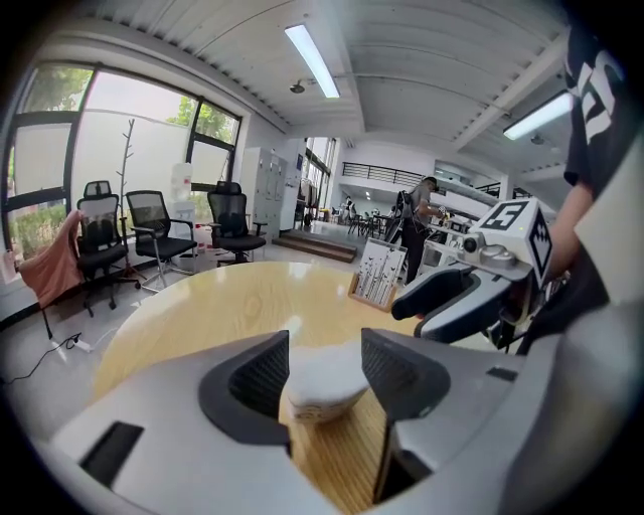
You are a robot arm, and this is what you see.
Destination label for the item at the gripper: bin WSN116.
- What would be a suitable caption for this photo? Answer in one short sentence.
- A gripper's jaws surround a pale object on a round wooden table in a bright, open office.
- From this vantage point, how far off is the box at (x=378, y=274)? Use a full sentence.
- The range from the camera to the box at (x=378, y=274) is 0.33 m.
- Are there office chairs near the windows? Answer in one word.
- Yes
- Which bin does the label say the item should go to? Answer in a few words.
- Bin WSN116
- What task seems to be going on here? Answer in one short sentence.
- A gripper seems to be grasping or releasing a small whitish object on a wooden table.
